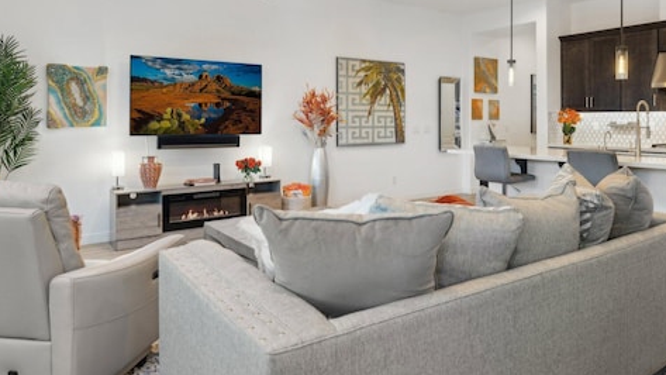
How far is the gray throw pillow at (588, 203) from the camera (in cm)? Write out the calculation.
Edge pixels: (563, 165), (606, 241)
Physical size ~ 36.0 cm
Size in the image = sqrt((606 - 563)**2 + (241 - 165)**2) = 87 px
Focal length ~ 490 px
Depth = focal length * physical size / size in the image = 490 * 36.0 / 87 = 202.8 cm
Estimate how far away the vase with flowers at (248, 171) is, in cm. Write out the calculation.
Edge pixels: (235, 164), (262, 164)
Physical size ~ 30.2 cm
Size in the image = 262 - 235 = 27 px
Depth = focal length * physical size / size in the image = 490 * 30.2 / 27 = 548.1 cm
